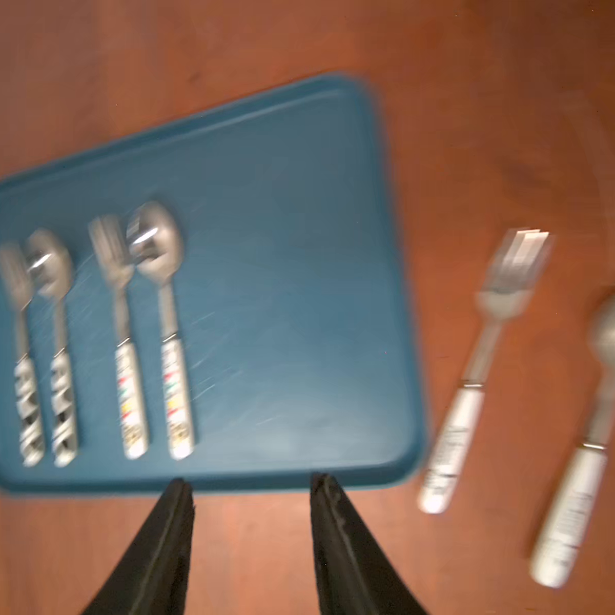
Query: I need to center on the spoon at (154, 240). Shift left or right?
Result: For the spoon at (154, 240), it's left.
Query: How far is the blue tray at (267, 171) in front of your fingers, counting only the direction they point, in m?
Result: 0.221 m ahead.
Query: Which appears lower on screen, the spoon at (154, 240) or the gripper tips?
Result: The gripper tips are lower in the image.
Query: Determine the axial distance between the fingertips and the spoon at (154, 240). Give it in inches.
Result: Estimated 8.4 in.
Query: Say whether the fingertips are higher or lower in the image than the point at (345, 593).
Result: In the image, the fingertips appear higher than the point at (345, 593).
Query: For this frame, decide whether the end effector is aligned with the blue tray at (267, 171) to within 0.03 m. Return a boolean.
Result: False
